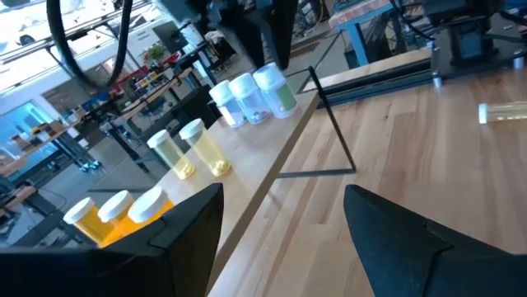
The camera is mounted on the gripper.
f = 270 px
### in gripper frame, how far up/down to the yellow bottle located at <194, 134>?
down: 0.023 metres

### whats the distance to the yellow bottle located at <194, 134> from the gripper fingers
about 0.188 metres

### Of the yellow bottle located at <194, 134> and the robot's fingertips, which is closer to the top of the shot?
the yellow bottle located at <194, 134>

